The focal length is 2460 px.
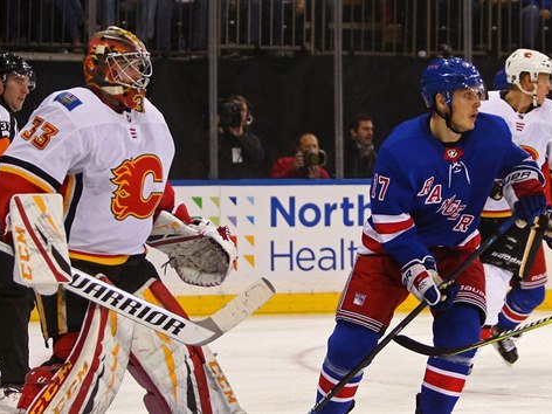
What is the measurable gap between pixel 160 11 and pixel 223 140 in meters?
0.93

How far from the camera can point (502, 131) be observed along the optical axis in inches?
288

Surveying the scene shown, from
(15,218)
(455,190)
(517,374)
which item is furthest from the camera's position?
(517,374)

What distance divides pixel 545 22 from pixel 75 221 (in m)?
10.9

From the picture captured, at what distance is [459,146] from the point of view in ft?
23.4

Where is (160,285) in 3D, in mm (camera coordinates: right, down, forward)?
(-290, 199, 6205)

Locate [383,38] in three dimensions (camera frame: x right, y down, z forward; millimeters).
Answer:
(694, -1095, 15954)

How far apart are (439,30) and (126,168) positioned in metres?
9.94

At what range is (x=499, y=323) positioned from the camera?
1114 centimetres

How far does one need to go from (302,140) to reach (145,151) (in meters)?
9.20

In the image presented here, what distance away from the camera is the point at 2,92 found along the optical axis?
947 centimetres

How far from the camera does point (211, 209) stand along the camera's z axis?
14.4 metres

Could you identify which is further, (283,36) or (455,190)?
(283,36)

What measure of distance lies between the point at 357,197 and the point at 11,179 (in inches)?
363

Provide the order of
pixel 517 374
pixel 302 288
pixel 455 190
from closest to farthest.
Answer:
pixel 455 190, pixel 517 374, pixel 302 288

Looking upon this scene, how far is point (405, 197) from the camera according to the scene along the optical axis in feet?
22.8

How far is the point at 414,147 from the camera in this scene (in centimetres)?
705

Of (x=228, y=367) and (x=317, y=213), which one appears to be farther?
(x=317, y=213)

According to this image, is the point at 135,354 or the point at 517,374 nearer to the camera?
the point at 135,354

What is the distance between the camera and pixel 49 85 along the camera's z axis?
1473 cm

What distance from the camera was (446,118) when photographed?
7118 millimetres

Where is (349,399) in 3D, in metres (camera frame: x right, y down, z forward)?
(0.21, 0.56, 7.20)

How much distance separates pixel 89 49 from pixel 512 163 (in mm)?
1549
